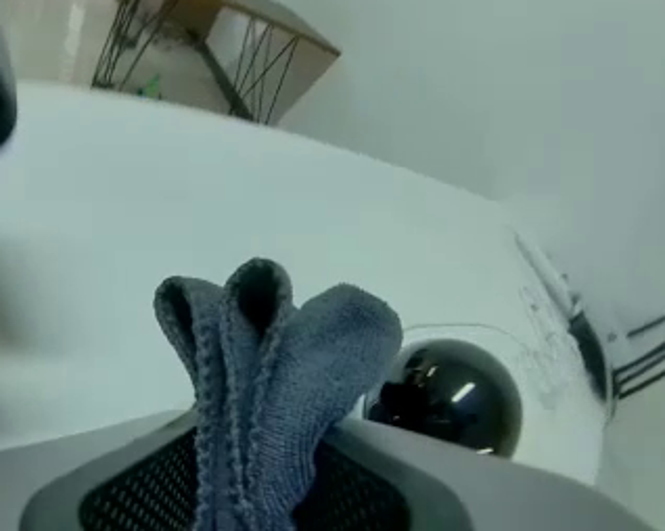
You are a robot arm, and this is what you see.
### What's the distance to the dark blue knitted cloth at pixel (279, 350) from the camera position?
I'd estimate 3.3 in.

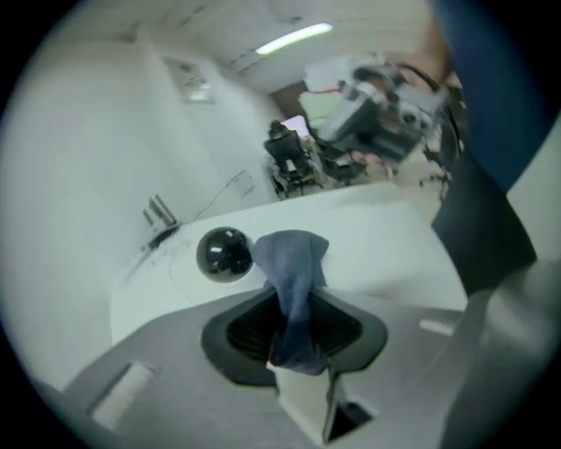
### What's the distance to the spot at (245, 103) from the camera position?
I'd estimate 61.6 in.

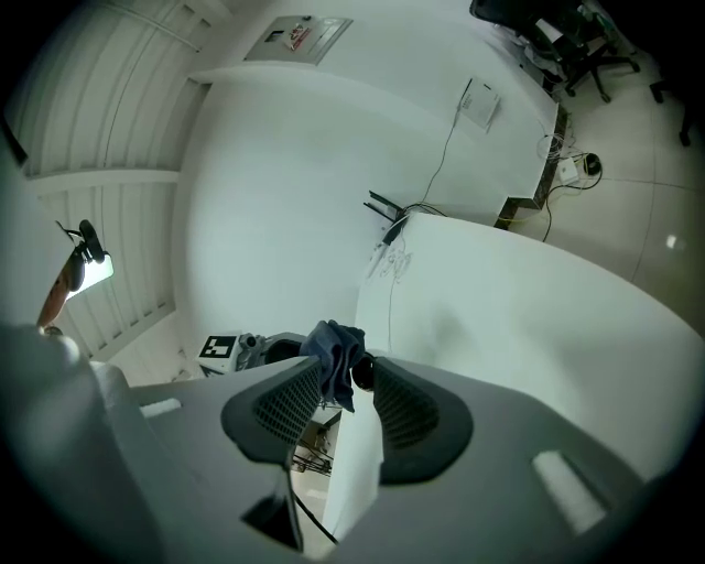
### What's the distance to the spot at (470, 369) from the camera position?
I'd estimate 6.3 in.

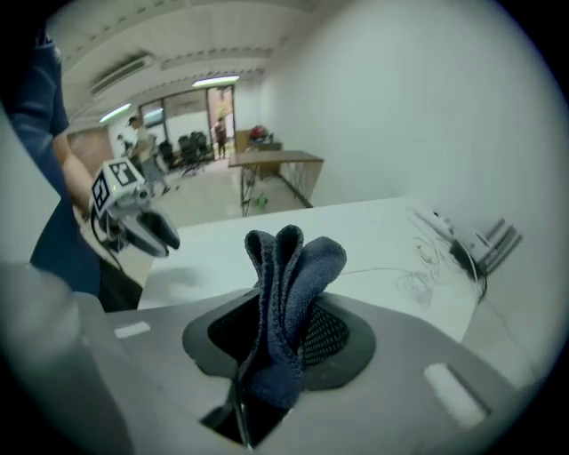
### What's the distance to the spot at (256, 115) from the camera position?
I'd estimate 136.7 in.

